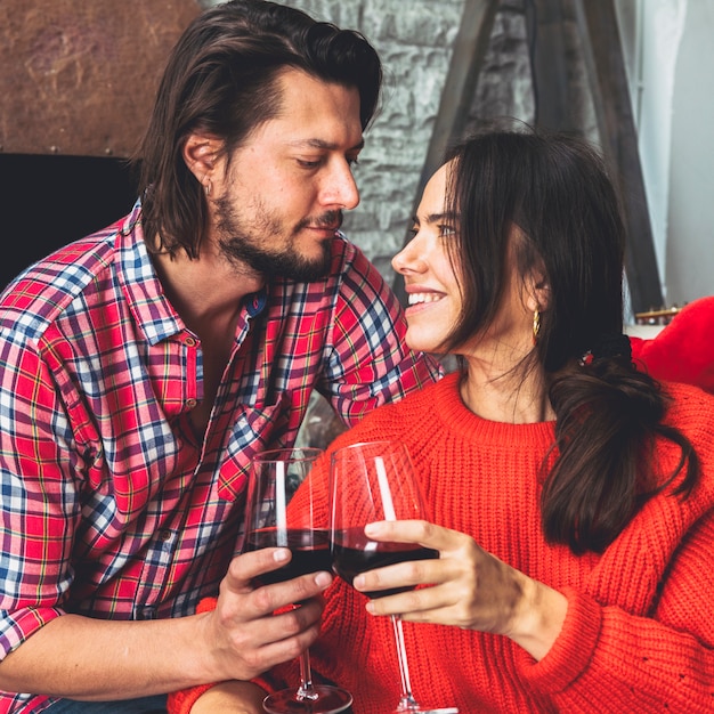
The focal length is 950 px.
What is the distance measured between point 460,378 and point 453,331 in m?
0.18

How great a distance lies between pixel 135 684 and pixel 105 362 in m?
0.48

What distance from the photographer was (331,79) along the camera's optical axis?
168 centimetres

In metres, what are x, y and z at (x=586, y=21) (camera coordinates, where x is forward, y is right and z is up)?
(3.30, 0.79, 1.16)

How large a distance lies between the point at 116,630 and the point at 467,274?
2.36ft

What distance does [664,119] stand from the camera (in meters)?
3.39

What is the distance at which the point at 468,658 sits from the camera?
1266 millimetres

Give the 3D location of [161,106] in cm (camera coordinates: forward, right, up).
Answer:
(178, -37, 47)

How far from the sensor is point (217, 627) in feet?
3.89

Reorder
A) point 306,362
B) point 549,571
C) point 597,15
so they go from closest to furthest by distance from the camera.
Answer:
point 549,571, point 306,362, point 597,15

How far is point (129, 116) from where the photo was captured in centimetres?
242

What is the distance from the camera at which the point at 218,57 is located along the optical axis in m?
1.70

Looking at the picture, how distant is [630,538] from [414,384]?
66cm

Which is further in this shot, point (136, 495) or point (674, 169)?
point (674, 169)

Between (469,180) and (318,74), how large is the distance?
17.8 inches

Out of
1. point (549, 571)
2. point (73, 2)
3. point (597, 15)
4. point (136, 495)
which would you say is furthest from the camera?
point (597, 15)

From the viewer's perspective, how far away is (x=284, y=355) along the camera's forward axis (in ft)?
5.71

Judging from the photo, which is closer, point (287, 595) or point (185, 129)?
point (287, 595)

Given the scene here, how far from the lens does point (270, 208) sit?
65.2 inches

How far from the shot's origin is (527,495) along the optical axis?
1297mm

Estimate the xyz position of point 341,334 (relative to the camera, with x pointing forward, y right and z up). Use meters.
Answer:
(1.78, -0.03, 0.04)

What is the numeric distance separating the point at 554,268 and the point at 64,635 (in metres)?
0.88

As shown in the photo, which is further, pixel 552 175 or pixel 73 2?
pixel 73 2
